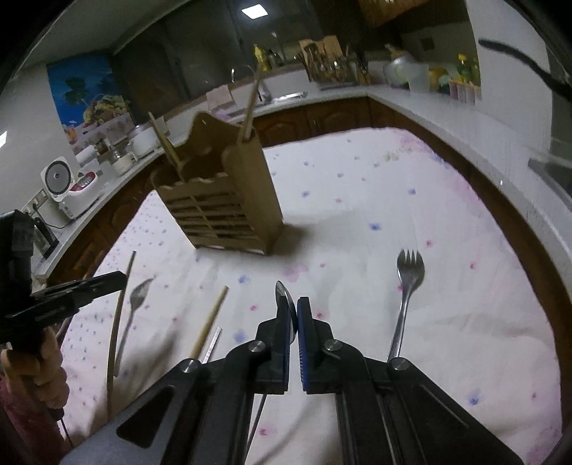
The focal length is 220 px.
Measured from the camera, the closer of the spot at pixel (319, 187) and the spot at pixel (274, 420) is the spot at pixel (274, 420).
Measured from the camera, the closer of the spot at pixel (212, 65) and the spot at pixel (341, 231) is the spot at pixel (341, 231).
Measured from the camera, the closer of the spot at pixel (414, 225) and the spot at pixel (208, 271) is the spot at pixel (414, 225).
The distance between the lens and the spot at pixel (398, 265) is 209 mm.
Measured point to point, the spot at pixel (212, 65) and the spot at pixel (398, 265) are 2148 mm apart.
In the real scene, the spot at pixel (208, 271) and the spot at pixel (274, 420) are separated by 207 mm, point to point.
